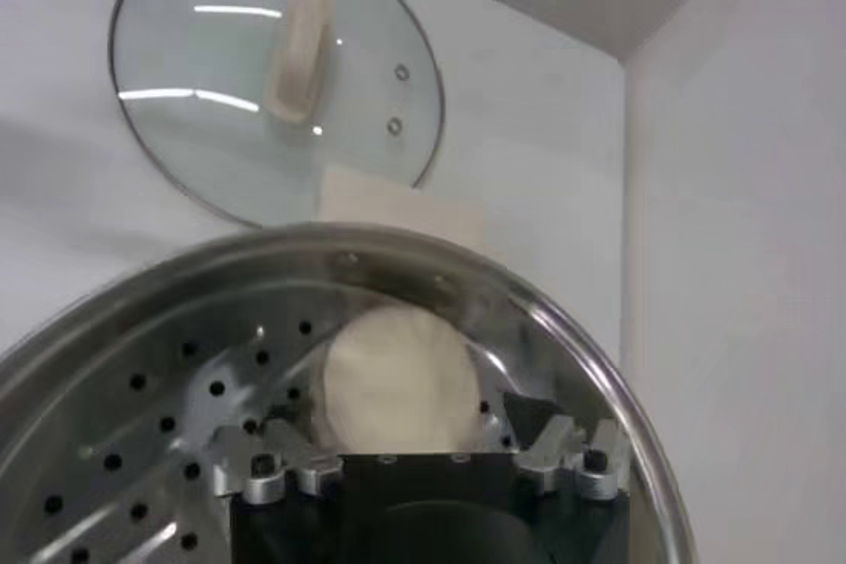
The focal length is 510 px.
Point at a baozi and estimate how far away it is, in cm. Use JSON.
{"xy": [396, 377], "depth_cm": 22.5}
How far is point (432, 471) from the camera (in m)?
0.152
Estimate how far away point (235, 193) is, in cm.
40.3
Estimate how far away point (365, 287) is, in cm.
25.1
